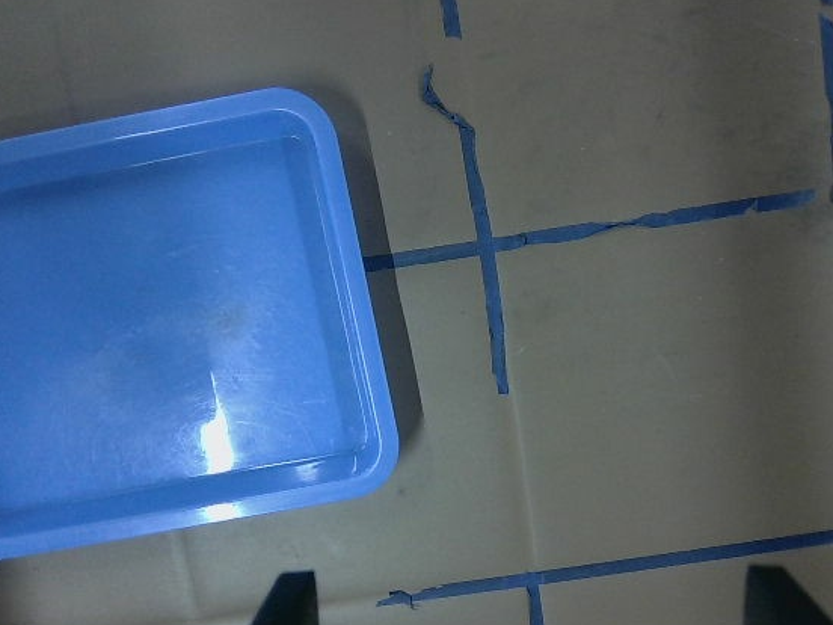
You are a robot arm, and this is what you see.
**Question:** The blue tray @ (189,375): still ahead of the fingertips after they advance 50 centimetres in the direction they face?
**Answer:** No.

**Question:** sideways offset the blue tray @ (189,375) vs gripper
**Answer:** 210 millimetres to the left.

